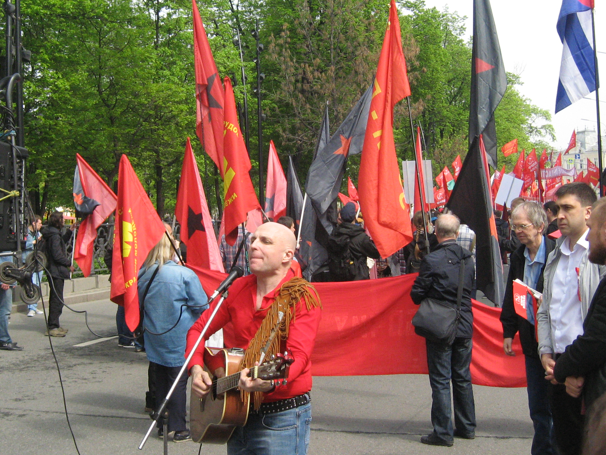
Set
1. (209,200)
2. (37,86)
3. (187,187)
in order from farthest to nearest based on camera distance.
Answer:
(209,200) → (37,86) → (187,187)

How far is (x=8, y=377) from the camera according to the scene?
9.02 metres

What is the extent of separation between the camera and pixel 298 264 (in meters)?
4.43

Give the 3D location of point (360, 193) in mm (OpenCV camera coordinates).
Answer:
(627, -373, 7700)

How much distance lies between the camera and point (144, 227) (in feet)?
22.0

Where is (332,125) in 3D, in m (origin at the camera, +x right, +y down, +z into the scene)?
(1.15, -3.93, 27.13)

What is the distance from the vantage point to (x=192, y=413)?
140 inches

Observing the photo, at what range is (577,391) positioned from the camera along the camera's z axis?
3.69 m

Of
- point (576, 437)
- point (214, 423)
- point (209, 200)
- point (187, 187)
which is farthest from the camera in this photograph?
point (209, 200)

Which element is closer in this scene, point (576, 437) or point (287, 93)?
point (576, 437)

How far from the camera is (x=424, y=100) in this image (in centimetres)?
3907

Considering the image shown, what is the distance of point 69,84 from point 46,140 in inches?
93.7

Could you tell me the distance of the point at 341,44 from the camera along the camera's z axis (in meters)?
28.4

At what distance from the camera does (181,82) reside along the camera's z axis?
26.7 m

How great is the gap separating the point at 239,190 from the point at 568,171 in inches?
814

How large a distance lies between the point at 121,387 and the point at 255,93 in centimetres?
2381

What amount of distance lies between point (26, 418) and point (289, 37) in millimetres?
26198

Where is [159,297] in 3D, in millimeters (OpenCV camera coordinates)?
(-1317, 632, 6518)

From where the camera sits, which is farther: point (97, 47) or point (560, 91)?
point (97, 47)

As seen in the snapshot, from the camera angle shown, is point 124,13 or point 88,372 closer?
point 88,372

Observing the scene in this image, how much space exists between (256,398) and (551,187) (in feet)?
83.0

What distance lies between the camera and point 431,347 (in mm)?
6015

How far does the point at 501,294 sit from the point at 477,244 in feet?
1.84
